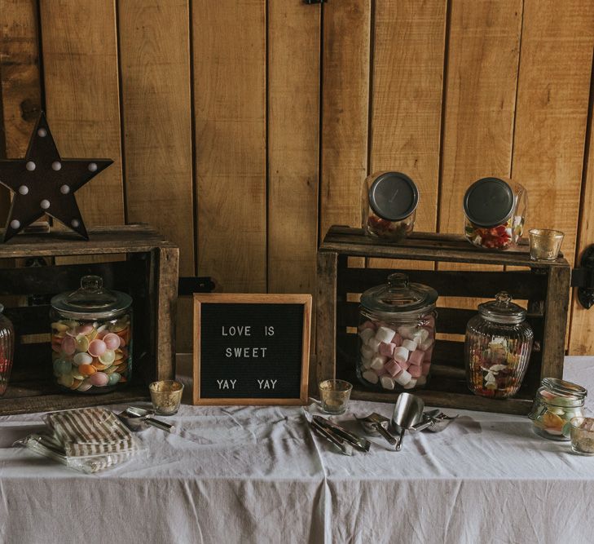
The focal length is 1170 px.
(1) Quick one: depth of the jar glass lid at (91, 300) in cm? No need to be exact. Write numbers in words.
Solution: Two hundred fifty-eight centimetres
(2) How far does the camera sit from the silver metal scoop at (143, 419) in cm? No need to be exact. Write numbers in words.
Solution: Two hundred fifty centimetres
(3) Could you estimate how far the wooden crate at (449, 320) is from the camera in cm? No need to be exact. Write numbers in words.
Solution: Two hundred seventy-seven centimetres
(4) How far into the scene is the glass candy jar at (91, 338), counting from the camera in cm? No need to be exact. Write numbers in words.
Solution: Two hundred fifty-four centimetres
